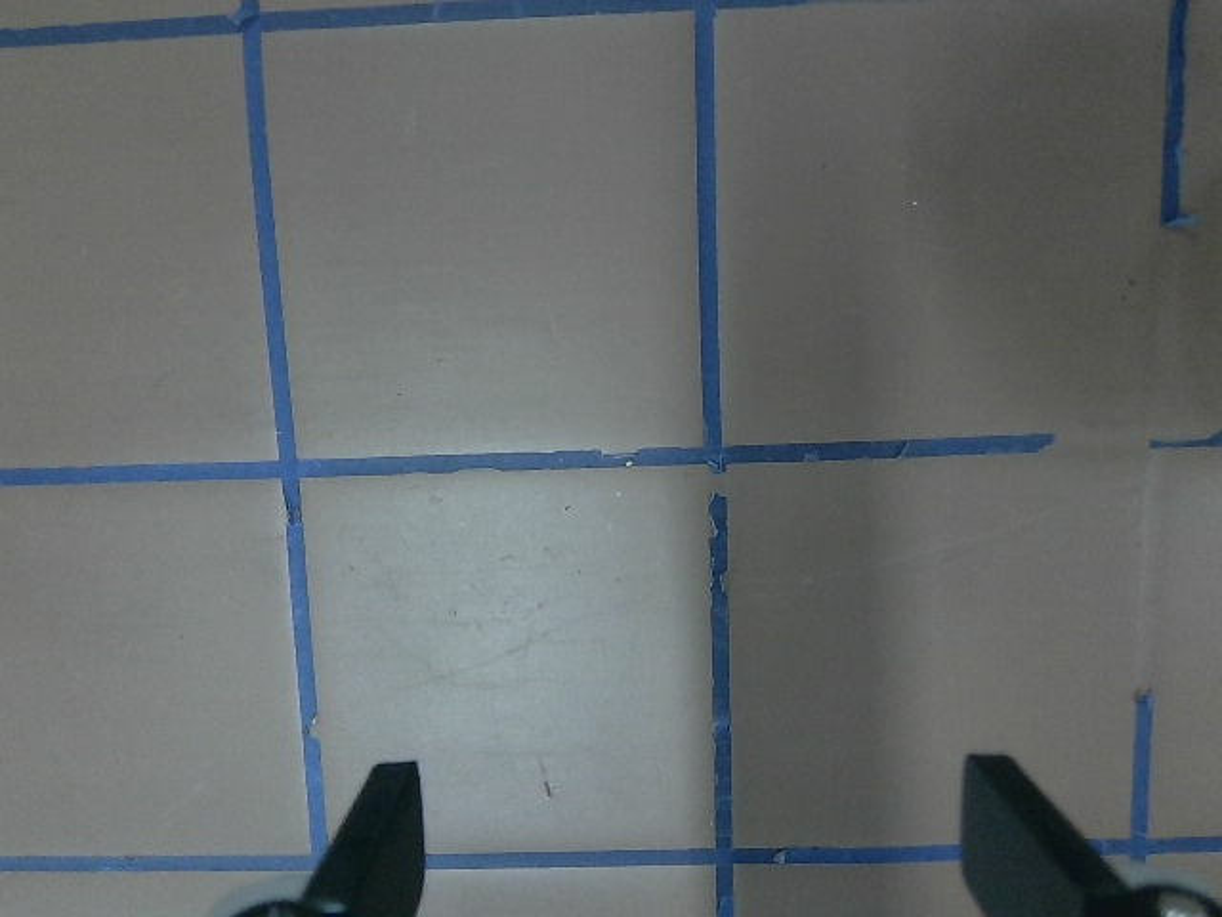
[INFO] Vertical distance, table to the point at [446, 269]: 0.0 centimeters
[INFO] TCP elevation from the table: 33.4 centimeters
